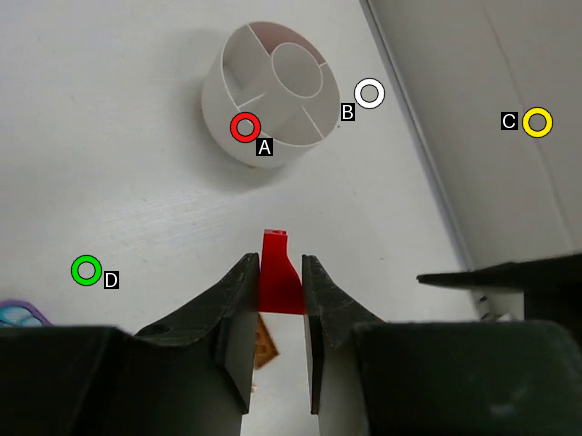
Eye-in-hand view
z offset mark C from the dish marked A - 19.3 centimetres
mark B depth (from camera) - 59.9 centimetres
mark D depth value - 33.3 centimetres
